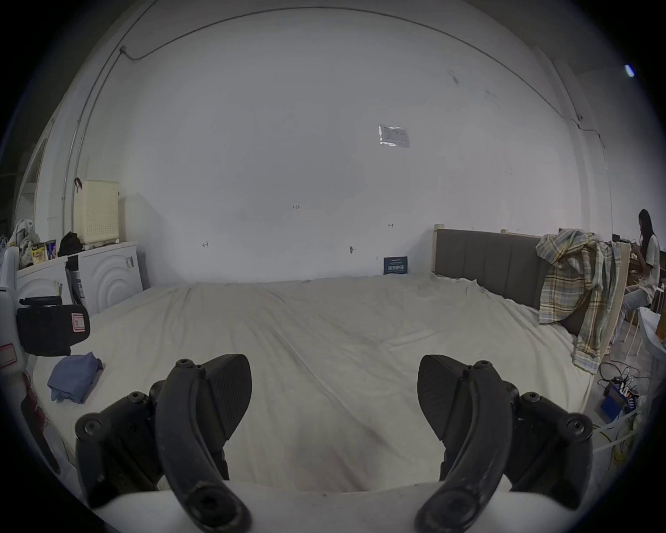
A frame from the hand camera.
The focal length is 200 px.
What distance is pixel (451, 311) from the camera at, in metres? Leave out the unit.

0.648

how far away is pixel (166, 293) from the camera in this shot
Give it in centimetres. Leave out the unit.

89.3

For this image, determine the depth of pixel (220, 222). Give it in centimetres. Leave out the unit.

114.6

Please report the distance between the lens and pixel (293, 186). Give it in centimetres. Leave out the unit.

115.8

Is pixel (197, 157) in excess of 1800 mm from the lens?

No.

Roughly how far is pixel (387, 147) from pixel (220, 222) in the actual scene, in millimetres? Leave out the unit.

1219

